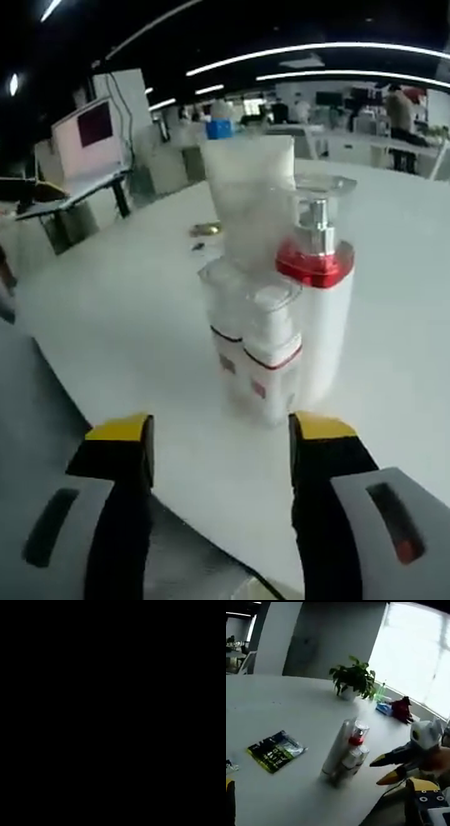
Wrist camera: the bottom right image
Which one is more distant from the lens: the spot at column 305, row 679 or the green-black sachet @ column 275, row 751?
the spot at column 305, row 679
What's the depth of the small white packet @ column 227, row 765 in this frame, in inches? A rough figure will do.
roughly 10 inches
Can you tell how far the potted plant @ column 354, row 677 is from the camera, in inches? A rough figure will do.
roughly 41 inches
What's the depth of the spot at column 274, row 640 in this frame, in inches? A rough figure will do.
roughly 94 inches
